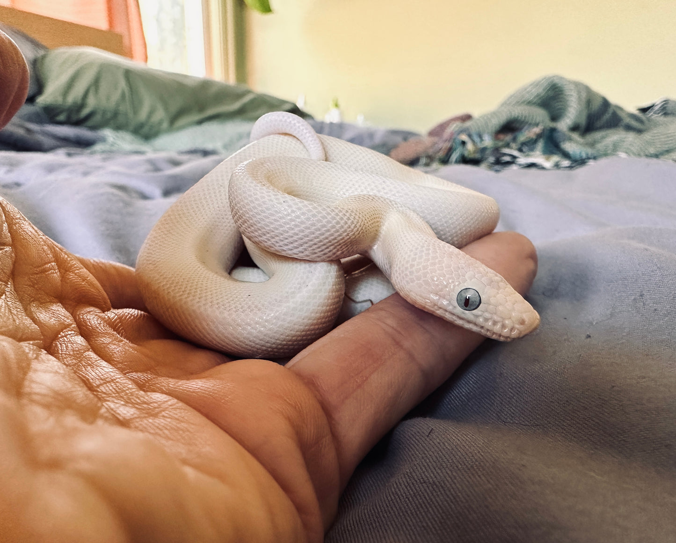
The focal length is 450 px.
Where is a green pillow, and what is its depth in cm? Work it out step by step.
Position in the image: (139, 95)
Opposite edges: (42, 83), (305, 115)
Span in the image = √((305 - 42)² + (115 - 83)²) = 265 px
Real span ≈ 50.0 cm
Depth = focal length · real span / span in the image = 450 · 50.0 / 265 = 84.9 cm
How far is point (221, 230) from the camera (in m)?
0.371
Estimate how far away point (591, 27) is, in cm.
100.9
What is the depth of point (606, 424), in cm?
22.2
